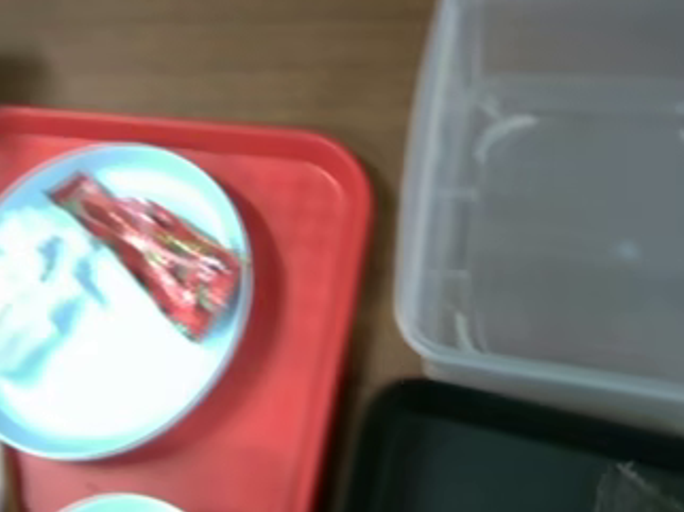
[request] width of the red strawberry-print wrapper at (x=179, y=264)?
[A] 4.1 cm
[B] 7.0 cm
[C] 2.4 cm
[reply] [A]
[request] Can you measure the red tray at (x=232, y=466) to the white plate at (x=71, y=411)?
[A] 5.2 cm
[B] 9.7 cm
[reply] [B]
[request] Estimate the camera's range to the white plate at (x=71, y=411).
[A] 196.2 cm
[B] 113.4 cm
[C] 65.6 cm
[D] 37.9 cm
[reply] [D]
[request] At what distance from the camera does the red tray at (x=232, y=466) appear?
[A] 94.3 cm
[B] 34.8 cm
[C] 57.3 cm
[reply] [B]
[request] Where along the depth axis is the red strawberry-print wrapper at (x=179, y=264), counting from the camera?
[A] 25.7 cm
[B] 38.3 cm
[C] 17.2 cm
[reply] [B]
